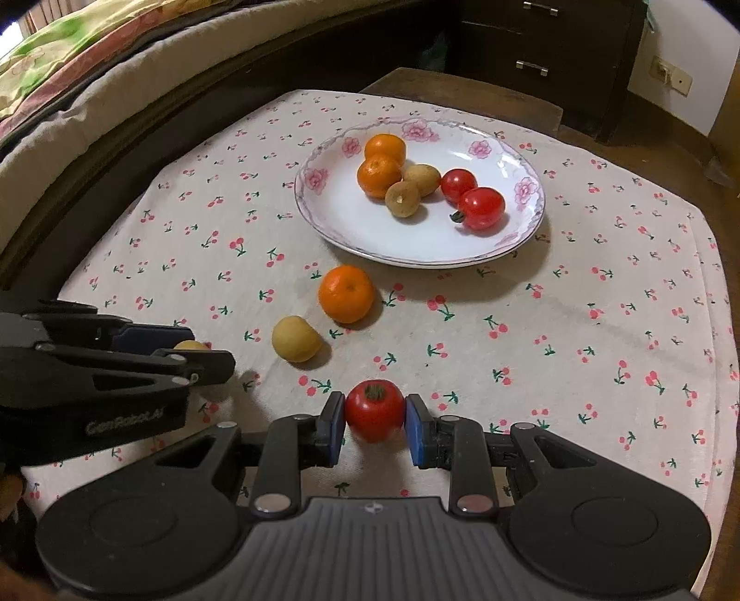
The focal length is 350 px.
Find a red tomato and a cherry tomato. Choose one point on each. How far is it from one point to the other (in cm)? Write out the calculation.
Red tomato: at (376, 405), depth ≈ 13.4 cm
Cherry tomato: at (481, 207), depth ≈ 21.9 cm
Gap across the image ≈ 13.3 cm
Depth gap = 21.9 − 13.4 = 8.5 cm
Total distance = √(gap across the image² + depth gap²) = √(13.3² + 8.5²) = 15.8 cm
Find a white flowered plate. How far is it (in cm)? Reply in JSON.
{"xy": [332, 203], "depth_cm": 25.2}
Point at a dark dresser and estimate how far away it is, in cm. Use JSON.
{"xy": [535, 51], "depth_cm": 64.4}
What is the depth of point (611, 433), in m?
0.163
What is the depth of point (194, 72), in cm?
28.8
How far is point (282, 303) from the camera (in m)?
0.224
